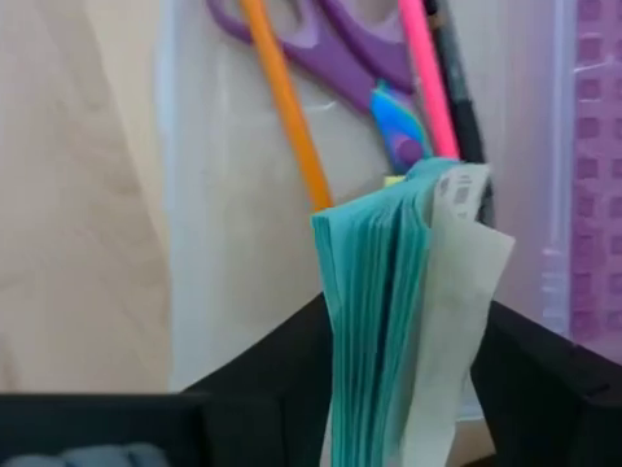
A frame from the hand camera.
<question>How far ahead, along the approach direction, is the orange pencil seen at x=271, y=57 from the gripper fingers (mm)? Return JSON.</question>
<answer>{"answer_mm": 69}</answer>
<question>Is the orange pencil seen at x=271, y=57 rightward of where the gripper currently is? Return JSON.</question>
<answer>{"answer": false}</answer>
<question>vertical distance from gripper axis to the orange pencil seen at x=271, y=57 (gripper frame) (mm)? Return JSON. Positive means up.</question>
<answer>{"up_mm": 63}</answer>
